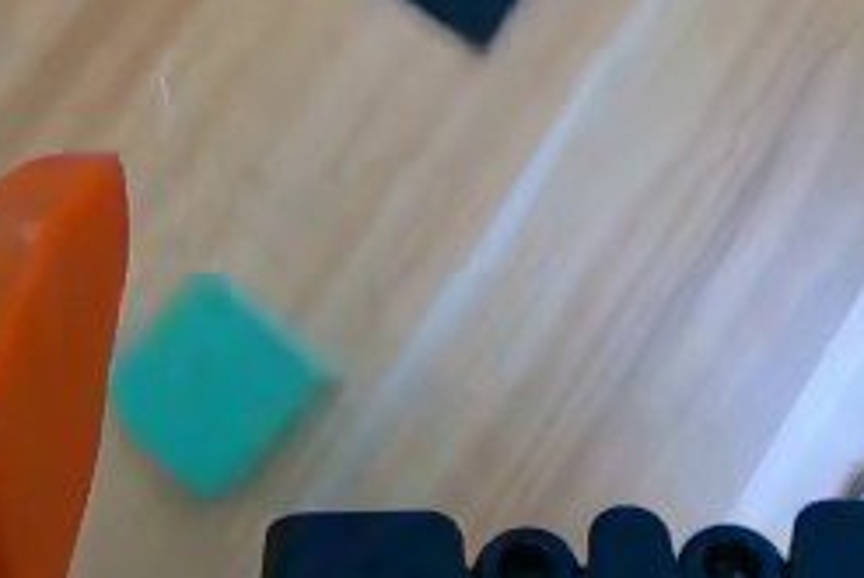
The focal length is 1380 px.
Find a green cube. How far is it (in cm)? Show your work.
Pixel: (218, 383)
Edge pixels: (153, 452), (271, 318)
Apparent size = √((271 - 153)² + (452 - 318)²) = 179 px
Real size ≈ 4.2 cm
Depth = focal length × real size / apparent size = 1380 × 4.2 / 179 = 32.4 cm
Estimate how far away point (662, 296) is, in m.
0.363
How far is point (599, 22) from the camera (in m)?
0.382
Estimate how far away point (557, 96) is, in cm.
37.8
